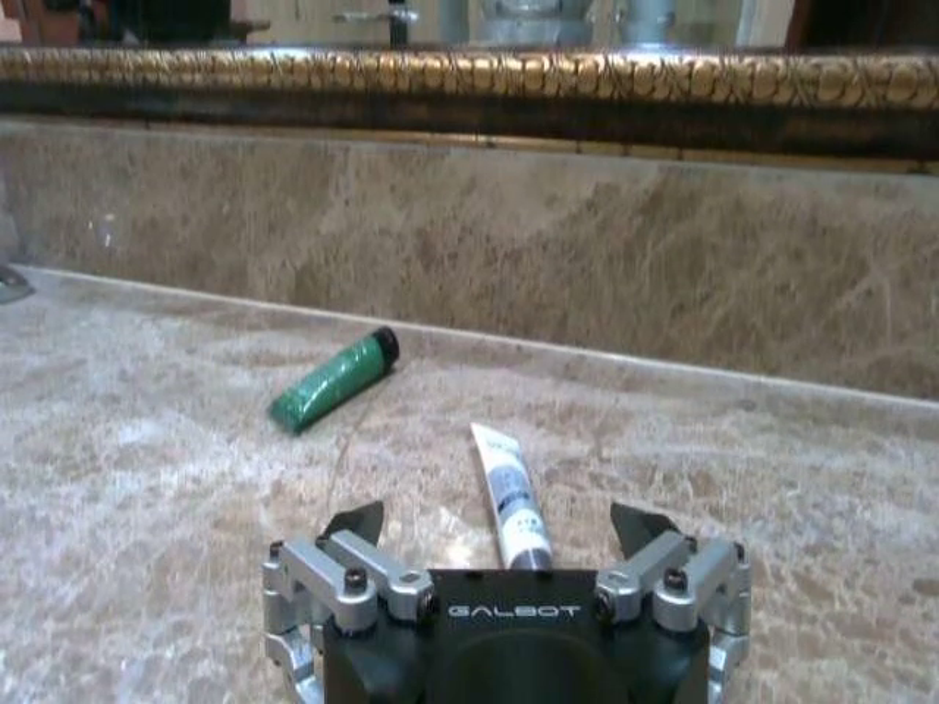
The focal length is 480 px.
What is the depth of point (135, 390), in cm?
35.5
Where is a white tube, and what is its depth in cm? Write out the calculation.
Position in the image: (503, 475)
Edges: (490, 500), (533, 490)
Span in the image = sqrt((533 - 490)**2 + (500 - 490)**2) = 44 px
Actual span ~ 2.2 cm
Depth = focal length * actual span / span in the image = 480 * 2.2 / 44 = 24.0 cm
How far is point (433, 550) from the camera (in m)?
0.24
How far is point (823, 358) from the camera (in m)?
0.35
